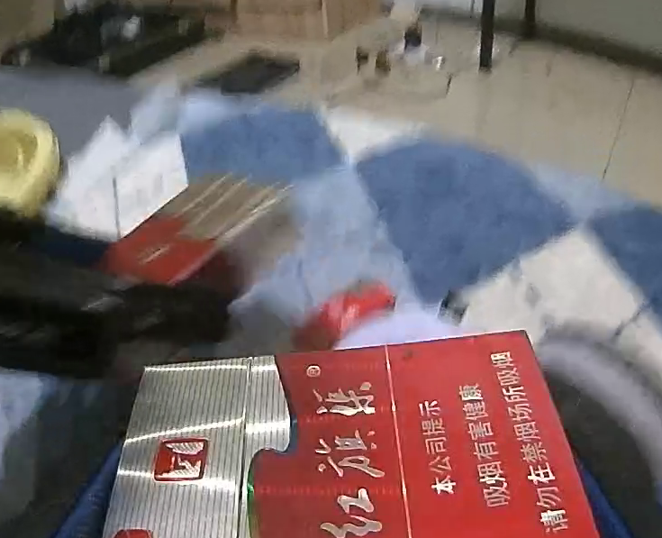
From the camera's viewpoint, the closer of point column 360, row 272 and point column 361, row 138 is point column 360, row 272.
Relative to the camera, point column 492, row 297 sits at a depth of 26 cm.
The distance from the camera to point column 185, row 152 is 40 cm.
Weighing point column 518, row 487 against point column 247, row 6 for camera distance, the nearer is point column 518, row 487.
